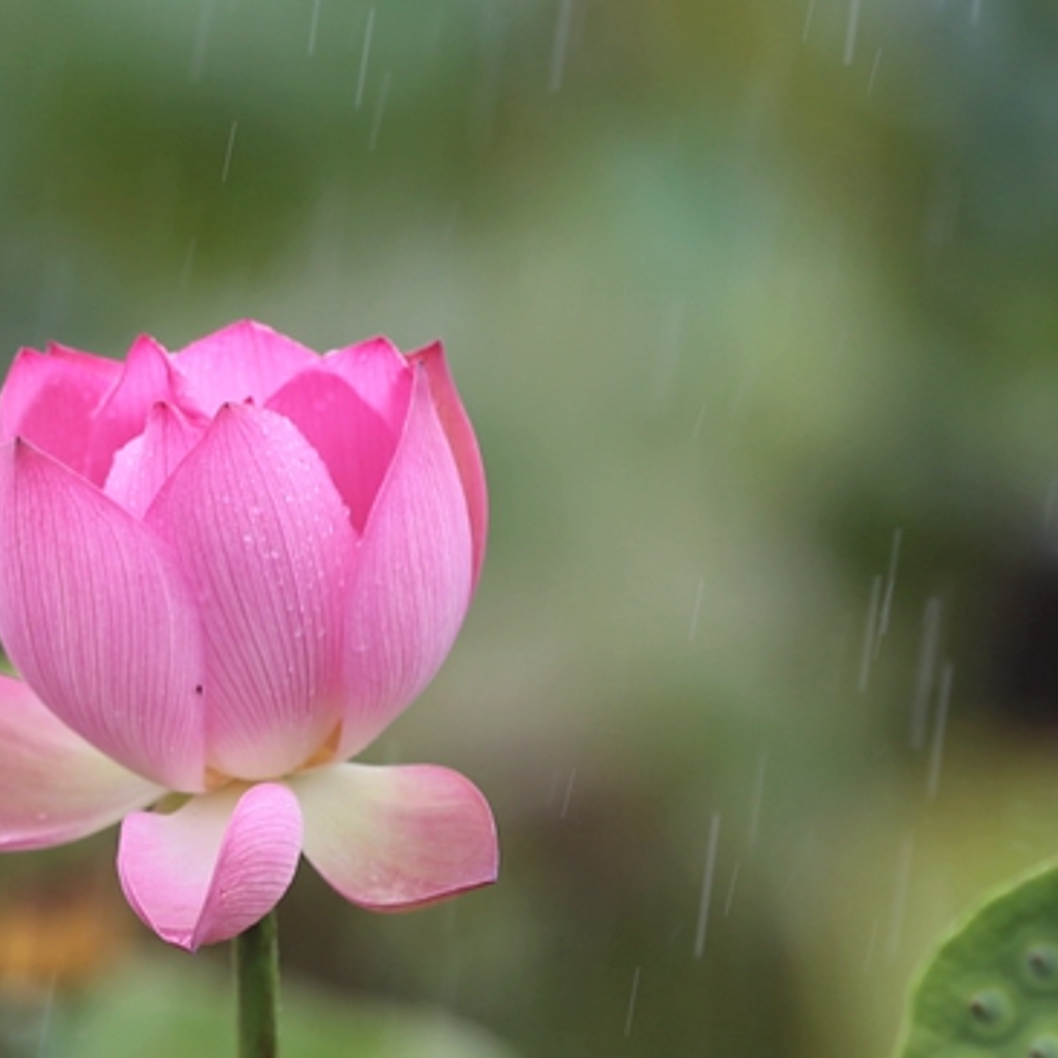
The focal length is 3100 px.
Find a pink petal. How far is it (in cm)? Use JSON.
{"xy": [409, 576], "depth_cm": 60.4}
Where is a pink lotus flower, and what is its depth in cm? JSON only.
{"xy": [206, 628], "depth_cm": 60.7}
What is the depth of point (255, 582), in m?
0.605
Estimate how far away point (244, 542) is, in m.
0.604
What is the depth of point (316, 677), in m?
0.616
